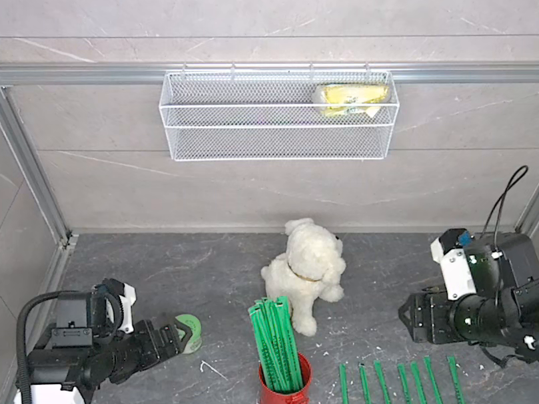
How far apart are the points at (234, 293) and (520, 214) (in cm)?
76.1
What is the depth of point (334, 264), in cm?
92.8
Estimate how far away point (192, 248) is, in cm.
120.4
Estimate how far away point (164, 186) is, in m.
1.184
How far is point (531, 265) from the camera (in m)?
0.512
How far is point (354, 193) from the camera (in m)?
1.190
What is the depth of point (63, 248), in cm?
125.8
